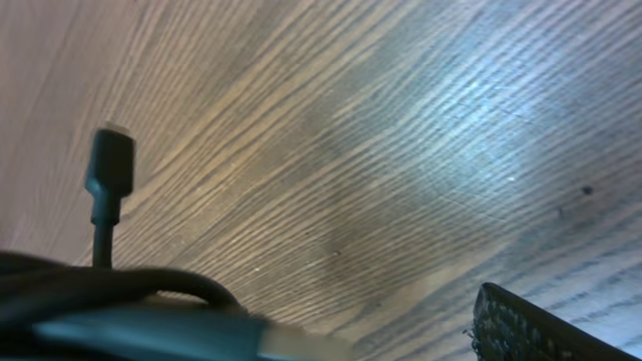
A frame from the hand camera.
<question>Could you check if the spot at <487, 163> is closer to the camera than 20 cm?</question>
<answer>Yes</answer>
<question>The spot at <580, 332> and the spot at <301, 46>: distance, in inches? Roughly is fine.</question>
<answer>Approx. 7 in</answer>
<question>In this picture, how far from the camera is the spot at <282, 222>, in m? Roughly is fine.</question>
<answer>Approx. 0.20 m</answer>
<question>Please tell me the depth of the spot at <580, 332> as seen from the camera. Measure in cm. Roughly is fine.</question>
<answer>Approx. 7 cm</answer>
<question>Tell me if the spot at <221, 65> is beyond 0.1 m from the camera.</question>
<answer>Yes</answer>
